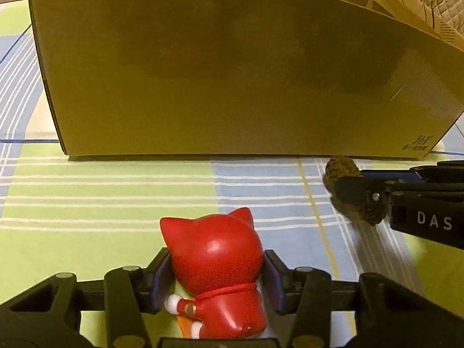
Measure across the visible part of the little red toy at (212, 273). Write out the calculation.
Physical size ≈ 3.9 cm
Edges: (176, 276), (260, 271)
Size in the image = √((260 − 176)² + (276 − 271)²) = 84 px
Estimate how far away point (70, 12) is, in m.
0.11
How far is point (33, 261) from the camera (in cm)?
15.1
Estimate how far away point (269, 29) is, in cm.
13.6
